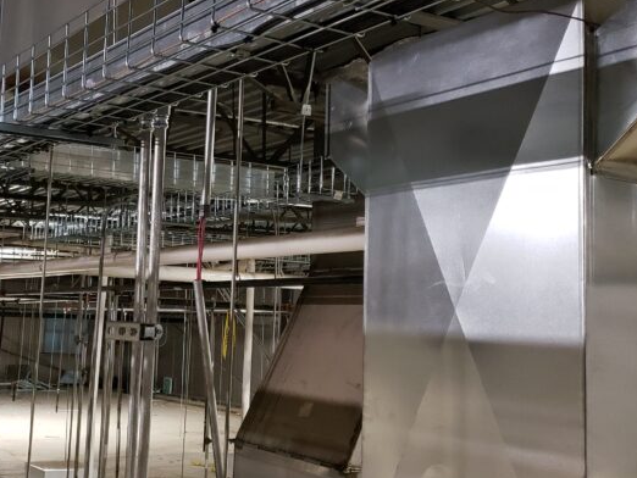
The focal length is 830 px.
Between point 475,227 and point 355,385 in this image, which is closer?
point 475,227

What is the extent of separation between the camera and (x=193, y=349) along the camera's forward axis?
19.9 m

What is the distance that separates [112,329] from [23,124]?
106cm

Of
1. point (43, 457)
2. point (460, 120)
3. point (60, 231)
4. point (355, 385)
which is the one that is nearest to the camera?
point (460, 120)

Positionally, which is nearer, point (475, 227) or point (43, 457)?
point (475, 227)

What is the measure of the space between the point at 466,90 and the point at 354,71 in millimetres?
2193

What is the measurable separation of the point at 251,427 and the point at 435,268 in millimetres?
3042

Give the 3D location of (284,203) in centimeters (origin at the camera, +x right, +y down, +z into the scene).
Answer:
(-26, -27, 625)

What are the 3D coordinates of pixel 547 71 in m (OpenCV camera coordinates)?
(0.54, -0.40, 2.00)

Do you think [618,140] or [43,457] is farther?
[43,457]

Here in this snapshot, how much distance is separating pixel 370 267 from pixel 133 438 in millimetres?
869

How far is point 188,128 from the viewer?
817 centimetres

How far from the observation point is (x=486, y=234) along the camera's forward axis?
2.12 metres

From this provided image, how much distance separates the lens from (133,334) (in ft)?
8.11

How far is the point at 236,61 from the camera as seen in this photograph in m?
2.42

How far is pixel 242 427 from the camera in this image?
5066mm

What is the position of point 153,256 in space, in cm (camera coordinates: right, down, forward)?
(-51, 5, 256)

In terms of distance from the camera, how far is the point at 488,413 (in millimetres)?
2086

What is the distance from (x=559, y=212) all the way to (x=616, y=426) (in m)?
0.49

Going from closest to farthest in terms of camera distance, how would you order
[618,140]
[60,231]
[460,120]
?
[618,140]
[460,120]
[60,231]

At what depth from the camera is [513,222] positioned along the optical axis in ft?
6.74

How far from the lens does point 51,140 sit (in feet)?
10.9

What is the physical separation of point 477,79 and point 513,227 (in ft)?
1.34
